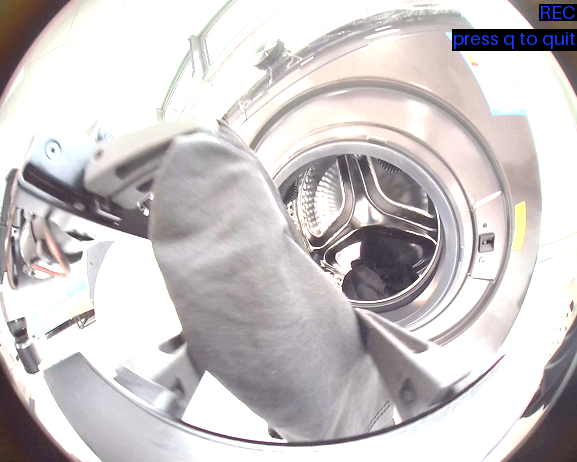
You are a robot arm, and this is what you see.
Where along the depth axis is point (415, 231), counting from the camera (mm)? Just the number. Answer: 373
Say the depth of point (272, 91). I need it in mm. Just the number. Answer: 175
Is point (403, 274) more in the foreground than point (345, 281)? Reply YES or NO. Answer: YES
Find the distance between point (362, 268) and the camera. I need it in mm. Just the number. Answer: 423
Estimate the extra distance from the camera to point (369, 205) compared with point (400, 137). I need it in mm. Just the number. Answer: 285
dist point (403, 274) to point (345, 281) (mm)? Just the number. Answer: 176
